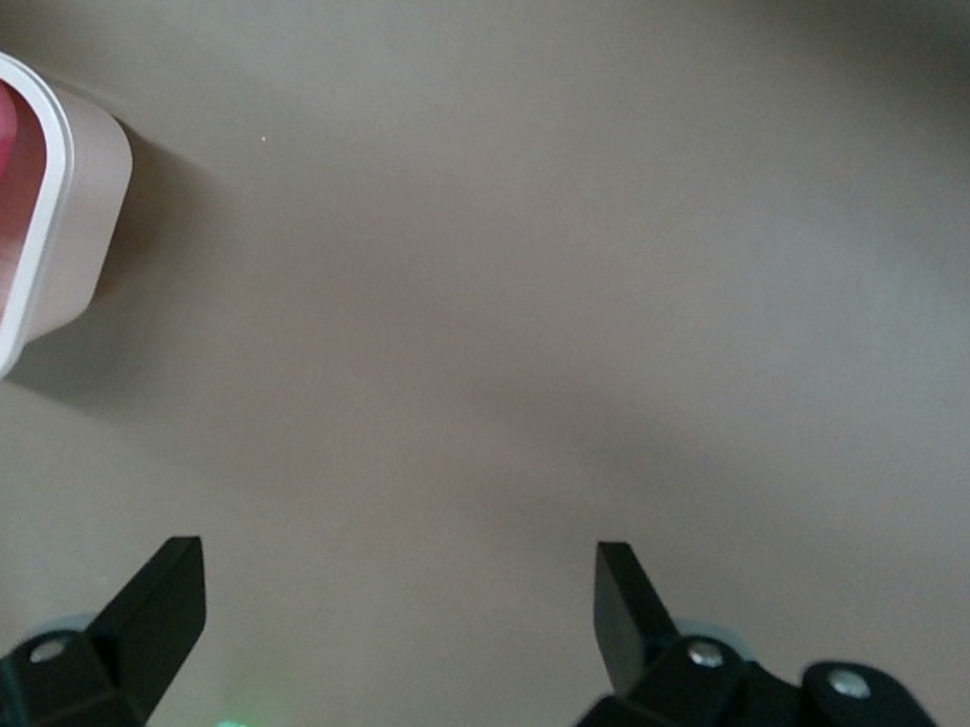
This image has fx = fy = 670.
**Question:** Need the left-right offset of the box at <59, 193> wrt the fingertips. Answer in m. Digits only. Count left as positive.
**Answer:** 0.230

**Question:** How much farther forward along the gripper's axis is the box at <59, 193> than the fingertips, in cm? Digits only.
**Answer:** 26.4

